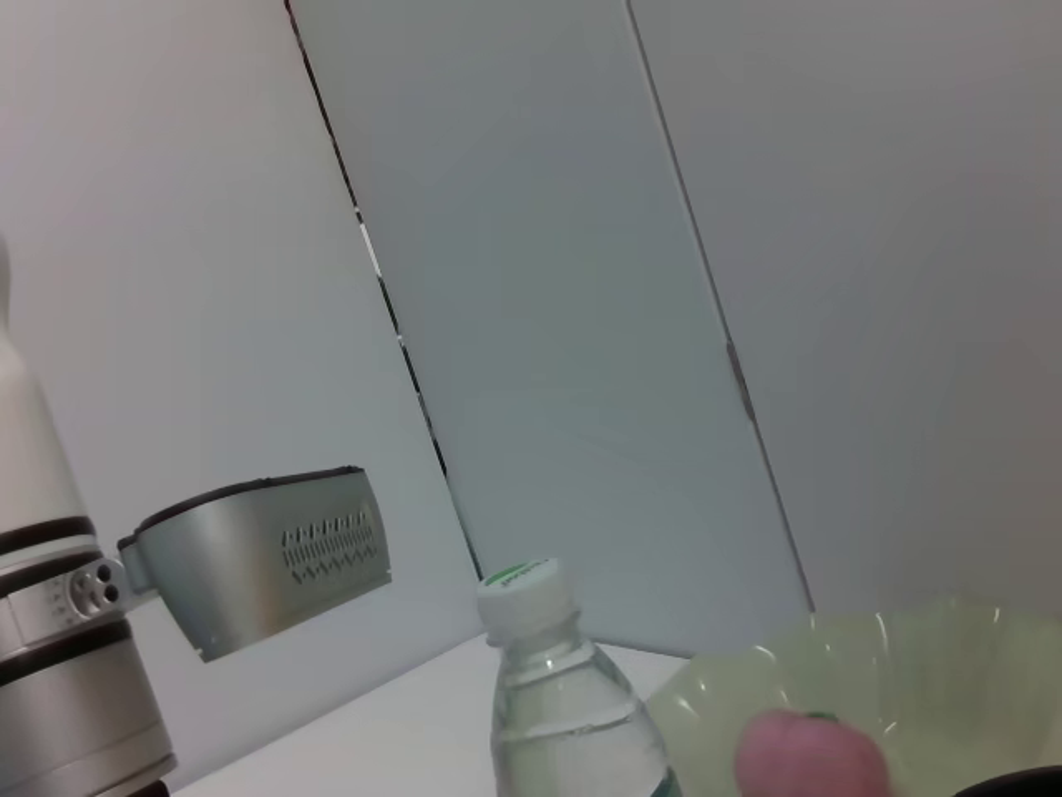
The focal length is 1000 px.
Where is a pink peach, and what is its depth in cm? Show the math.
Pixel: (808, 759)
Endpoints: (735, 753), (881, 753)
Apparent size = 881 - 735 = 146 px
Physical size ≈ 6.4 cm
Distance = focal length × physical size / apparent size = 1000 × 6.4 / 146 = 43.8 cm
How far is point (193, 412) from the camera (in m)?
0.819
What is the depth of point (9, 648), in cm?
29.5
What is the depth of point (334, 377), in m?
0.881
